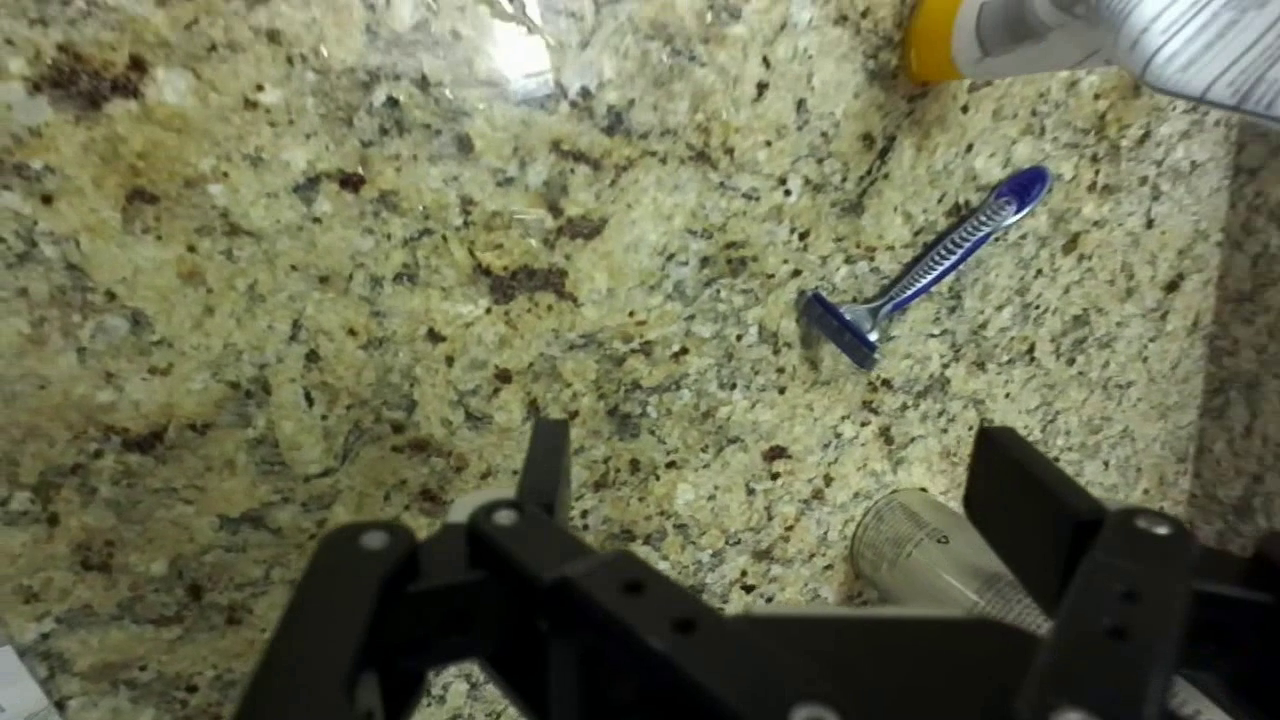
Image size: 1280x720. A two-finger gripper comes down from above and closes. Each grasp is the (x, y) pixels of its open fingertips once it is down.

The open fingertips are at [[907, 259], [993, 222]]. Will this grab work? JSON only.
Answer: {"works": false, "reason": "too_narrow"}

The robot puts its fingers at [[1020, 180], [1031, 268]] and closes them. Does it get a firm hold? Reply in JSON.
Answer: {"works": false, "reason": "finger_hits_object"}

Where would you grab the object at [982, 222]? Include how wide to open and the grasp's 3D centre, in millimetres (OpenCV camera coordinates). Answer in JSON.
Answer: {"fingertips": [[926, 220], [943, 291]], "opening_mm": 37, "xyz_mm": [132, -48, 327]}

